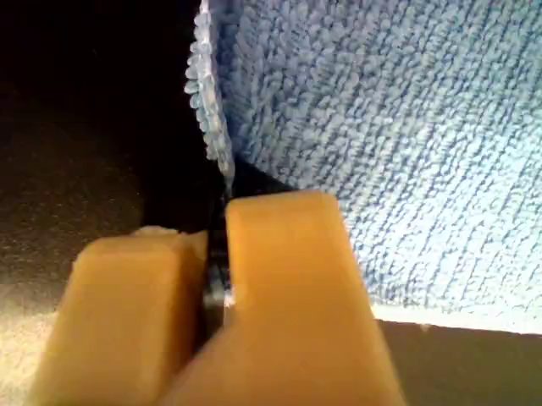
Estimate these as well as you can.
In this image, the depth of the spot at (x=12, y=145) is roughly 14.3 cm.
